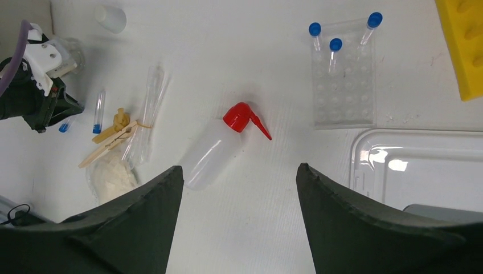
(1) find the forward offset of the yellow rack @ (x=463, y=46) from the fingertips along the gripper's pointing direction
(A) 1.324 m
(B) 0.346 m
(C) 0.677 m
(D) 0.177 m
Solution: (D)
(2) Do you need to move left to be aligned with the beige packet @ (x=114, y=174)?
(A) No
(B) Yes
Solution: (B)
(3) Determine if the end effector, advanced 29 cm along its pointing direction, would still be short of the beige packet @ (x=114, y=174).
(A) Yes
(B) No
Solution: (B)
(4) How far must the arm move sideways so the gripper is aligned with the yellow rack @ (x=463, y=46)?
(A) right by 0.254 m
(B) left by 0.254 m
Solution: (A)
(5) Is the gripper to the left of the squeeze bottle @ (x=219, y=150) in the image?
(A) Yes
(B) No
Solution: (B)
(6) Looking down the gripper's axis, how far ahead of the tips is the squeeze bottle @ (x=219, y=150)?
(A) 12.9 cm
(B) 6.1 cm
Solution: (A)
